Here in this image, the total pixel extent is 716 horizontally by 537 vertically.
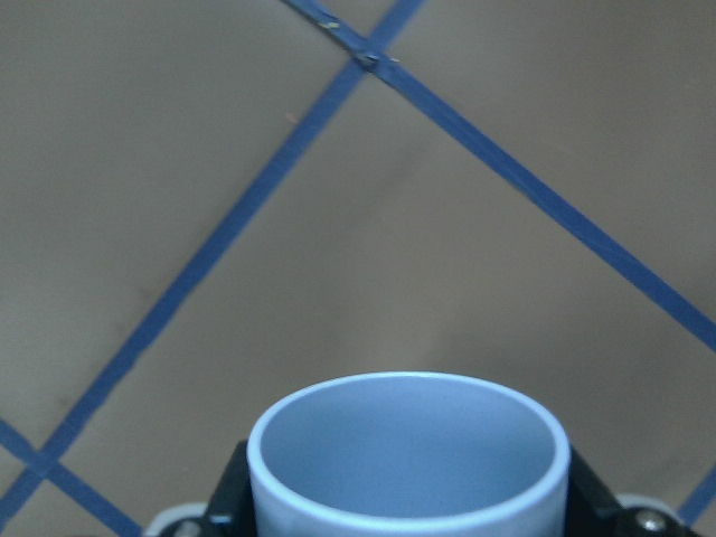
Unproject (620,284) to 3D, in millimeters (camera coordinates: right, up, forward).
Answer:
(121, -7, 241)

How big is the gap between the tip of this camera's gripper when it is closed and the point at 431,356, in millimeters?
84

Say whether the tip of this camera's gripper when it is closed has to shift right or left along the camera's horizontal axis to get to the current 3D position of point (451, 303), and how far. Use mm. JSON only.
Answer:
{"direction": "right", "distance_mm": 30}

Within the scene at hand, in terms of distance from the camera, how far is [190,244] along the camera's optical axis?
238mm

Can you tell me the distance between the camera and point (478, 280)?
0.788 ft

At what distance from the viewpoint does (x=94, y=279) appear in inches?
9.33

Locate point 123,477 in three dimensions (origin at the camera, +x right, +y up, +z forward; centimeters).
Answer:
(-10.8, -9.5, 23.8)

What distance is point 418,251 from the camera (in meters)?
0.239

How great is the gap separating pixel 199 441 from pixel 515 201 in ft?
0.598

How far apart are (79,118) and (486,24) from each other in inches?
7.50

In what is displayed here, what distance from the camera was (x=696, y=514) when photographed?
0.798 ft

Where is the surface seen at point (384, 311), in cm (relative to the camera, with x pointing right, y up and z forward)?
(1.1, -1.9, 23.9)

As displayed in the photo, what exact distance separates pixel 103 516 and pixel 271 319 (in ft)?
0.391

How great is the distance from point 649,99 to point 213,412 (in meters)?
0.248

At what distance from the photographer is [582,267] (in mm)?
241

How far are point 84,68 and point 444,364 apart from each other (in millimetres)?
213

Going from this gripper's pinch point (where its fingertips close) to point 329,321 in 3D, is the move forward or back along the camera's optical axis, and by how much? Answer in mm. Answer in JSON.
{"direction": "forward", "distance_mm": 79}

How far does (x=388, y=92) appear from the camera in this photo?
238mm

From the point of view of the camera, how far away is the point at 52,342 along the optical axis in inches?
9.32

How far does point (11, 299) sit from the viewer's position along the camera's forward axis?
0.236m

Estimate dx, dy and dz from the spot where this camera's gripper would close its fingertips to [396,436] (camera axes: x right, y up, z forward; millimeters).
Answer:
(-1, 9, -9)

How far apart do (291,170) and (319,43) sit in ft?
0.196
